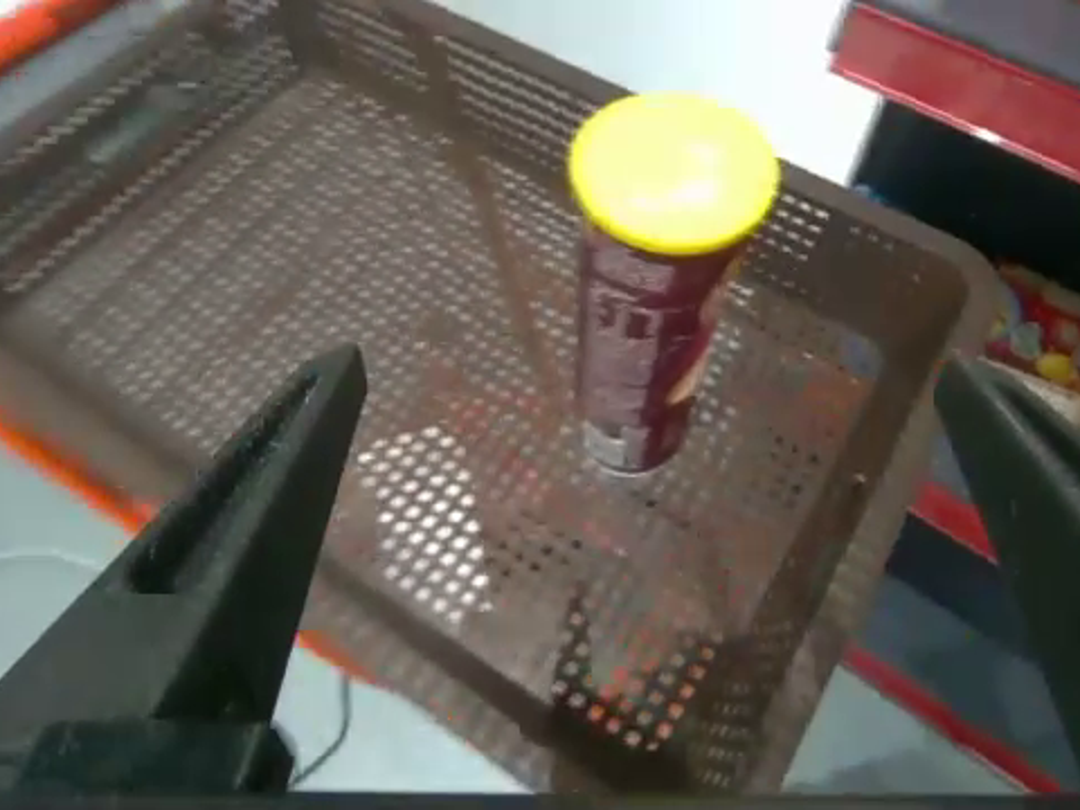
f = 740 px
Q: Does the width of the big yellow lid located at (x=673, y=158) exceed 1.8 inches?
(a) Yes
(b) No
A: a
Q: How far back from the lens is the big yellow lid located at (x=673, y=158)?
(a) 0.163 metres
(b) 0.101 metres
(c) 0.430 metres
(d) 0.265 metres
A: d
